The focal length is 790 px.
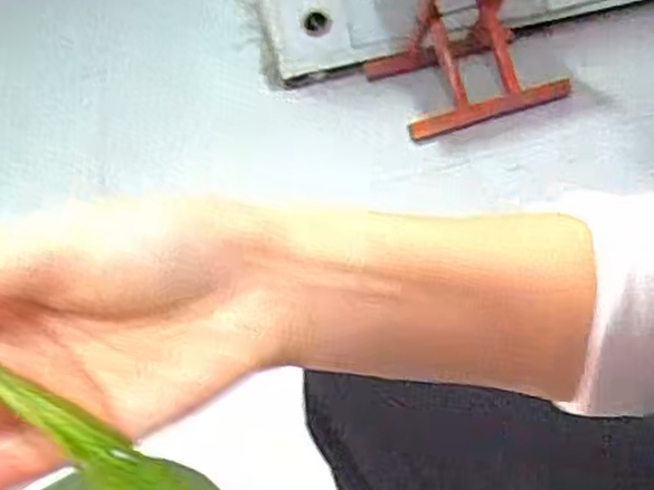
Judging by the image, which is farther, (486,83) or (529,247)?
(486,83)

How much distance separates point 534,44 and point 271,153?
535 mm

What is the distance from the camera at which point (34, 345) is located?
0.243m

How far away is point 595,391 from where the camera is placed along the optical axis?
27.1 cm

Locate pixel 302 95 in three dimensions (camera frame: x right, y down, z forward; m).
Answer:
(-0.040, -0.286, 1.562)

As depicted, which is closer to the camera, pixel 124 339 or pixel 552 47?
pixel 124 339

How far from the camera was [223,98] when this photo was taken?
1621mm

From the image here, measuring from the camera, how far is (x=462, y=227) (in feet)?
0.900

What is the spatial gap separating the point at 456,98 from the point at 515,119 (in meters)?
0.122

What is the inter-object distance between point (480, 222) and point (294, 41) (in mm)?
1305

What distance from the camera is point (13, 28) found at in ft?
6.033

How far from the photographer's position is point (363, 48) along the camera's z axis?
148.4 cm

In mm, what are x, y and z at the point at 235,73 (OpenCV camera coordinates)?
(-169, -335, 1618)

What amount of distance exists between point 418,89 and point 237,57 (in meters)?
0.398

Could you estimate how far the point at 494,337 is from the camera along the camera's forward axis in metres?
0.262

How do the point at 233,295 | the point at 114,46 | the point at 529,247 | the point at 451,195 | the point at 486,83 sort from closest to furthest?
the point at 233,295, the point at 529,247, the point at 451,195, the point at 486,83, the point at 114,46

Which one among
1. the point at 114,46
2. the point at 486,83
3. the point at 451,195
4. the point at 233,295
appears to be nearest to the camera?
the point at 233,295

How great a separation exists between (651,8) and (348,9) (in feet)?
2.087

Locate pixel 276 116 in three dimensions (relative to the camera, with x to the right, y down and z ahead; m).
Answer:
(-0.087, -0.242, 1.549)

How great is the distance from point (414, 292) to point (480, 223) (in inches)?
1.58

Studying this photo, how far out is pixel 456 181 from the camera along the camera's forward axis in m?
1.281

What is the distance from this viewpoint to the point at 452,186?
4.181 ft
